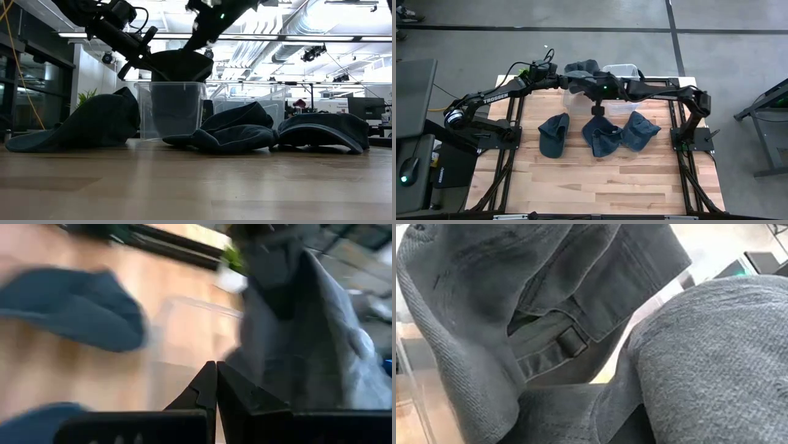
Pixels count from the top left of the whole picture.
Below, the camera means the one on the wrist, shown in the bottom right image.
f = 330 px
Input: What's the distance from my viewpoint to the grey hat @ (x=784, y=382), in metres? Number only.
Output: 0.069
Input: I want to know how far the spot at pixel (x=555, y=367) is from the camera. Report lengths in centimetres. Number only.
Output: 24.3
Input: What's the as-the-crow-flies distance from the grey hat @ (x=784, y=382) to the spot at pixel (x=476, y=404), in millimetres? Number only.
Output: 104
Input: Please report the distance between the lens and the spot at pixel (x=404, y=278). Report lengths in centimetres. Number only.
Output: 11.8
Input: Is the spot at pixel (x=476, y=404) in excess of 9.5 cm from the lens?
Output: Yep.
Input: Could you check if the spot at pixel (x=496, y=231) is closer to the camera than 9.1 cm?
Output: Nope.
